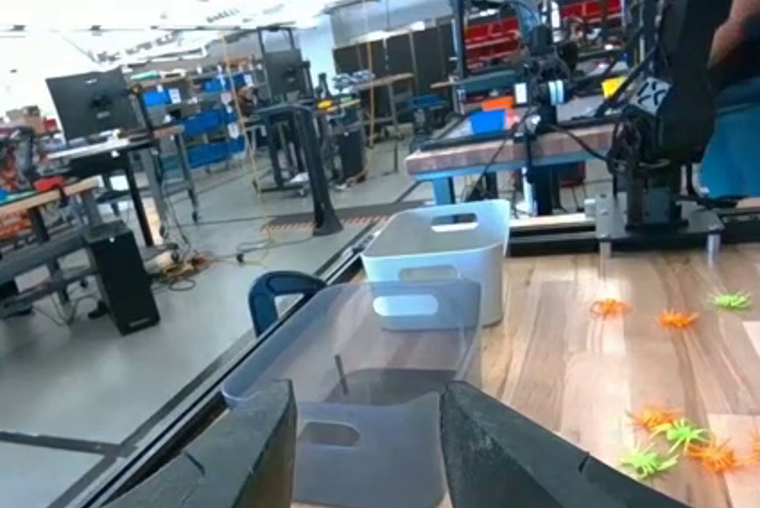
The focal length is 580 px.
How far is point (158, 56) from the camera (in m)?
4.854
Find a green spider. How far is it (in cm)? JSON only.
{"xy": [682, 431], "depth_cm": 36.7}
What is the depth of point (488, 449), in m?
0.083
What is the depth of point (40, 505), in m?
1.963
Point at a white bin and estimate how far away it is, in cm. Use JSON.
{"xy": [438, 227], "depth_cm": 71.7}
